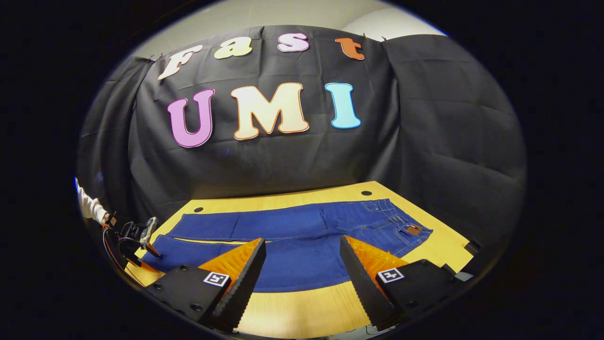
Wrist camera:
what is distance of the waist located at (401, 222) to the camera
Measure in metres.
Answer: 0.437 metres
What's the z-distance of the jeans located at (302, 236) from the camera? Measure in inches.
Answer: 18.1 inches
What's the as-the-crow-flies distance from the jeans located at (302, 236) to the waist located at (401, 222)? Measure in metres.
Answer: 0.361 metres
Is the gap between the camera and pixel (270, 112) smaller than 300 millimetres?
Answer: No
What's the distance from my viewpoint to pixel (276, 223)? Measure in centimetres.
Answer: 54.5 centimetres
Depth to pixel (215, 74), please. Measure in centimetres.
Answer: 54.1 centimetres
